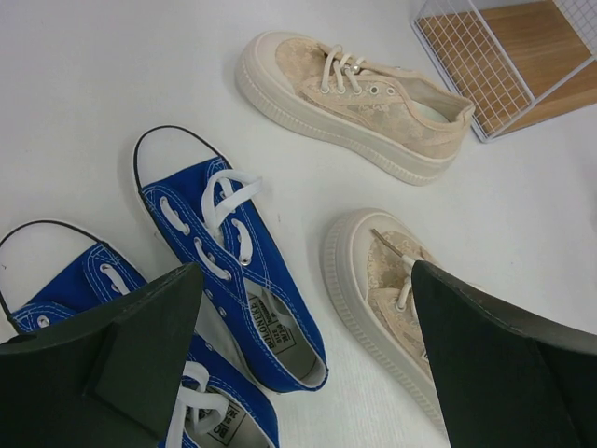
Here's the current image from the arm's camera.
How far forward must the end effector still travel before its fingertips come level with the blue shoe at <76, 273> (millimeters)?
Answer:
The blue shoe at <76, 273>: 58 mm.
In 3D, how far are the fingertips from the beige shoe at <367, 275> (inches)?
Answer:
I'd put it at 6.5 in.
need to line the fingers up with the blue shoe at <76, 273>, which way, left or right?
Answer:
Left, I think.
